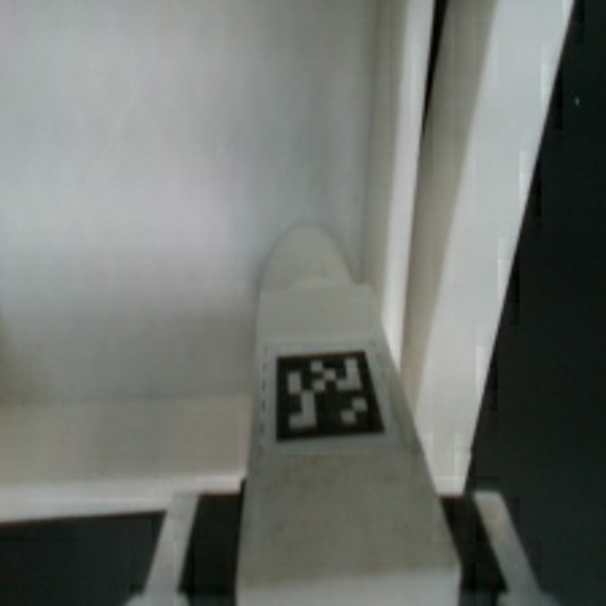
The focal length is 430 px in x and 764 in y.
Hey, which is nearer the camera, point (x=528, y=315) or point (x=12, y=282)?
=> point (x=12, y=282)
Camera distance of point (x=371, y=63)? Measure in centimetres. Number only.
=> 13.2
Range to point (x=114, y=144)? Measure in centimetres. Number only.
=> 13.0
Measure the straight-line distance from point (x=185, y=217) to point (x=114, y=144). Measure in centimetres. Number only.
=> 2.4
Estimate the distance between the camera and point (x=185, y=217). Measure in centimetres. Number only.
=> 13.7
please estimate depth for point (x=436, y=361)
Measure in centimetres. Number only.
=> 12.8
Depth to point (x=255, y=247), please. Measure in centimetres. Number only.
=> 14.2
